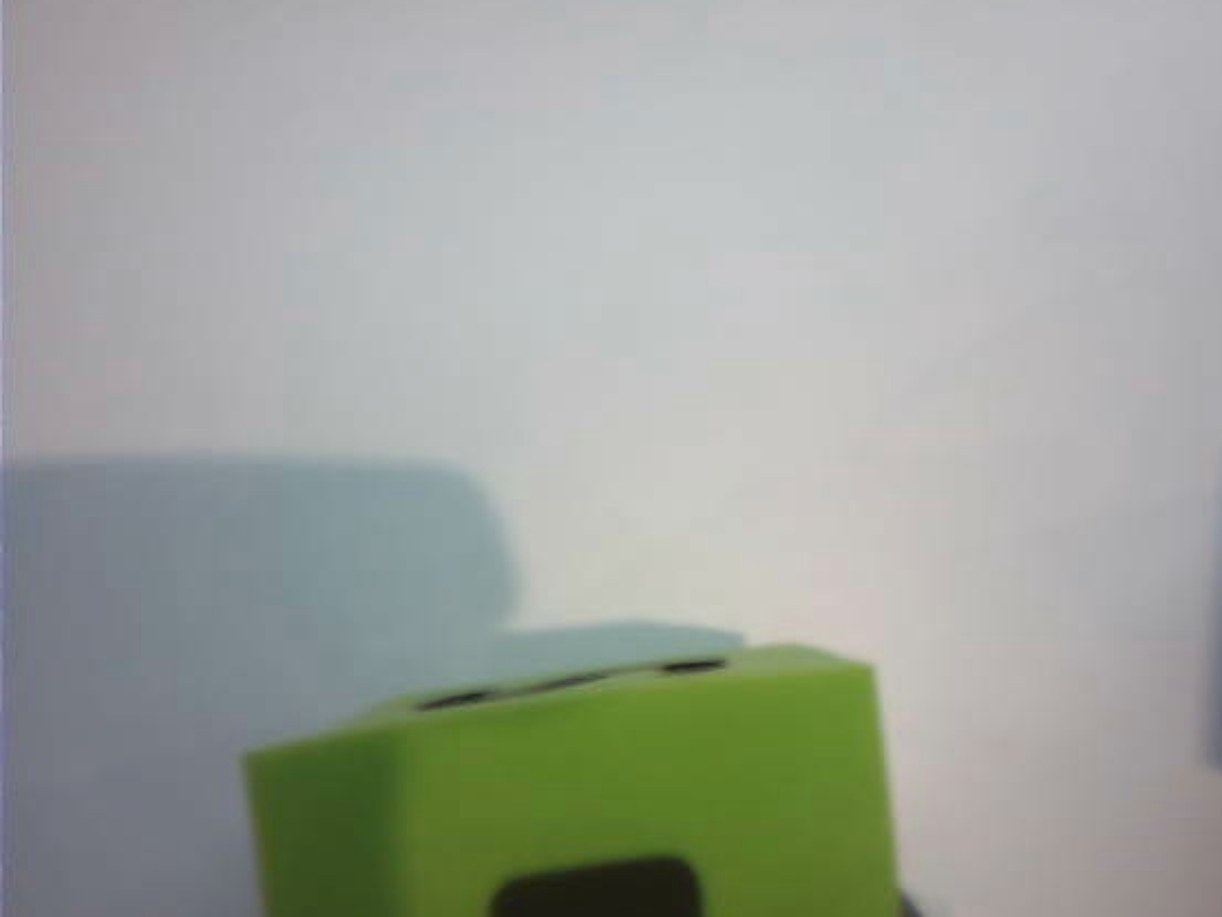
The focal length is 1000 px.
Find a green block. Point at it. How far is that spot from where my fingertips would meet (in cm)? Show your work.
Where the fingertips would meet: at (627, 886), depth ≈ 9.5 cm
Green block: at (659, 836), depth ≈ 7.9 cm
Forward = object depth − fingertip depth = 7.9 − 9.5 = -1.6 cm
Right of the fingertips ≈ 0.4 cm
Down from the fingertips ≈ -1.0 cm
Total distance = √(forward² + right² + down²) = √((-1.6)² + 0.4² + (-1.0)²) = 1.9 cm
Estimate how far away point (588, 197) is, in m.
0.16
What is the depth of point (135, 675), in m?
0.14
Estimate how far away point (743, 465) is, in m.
0.15
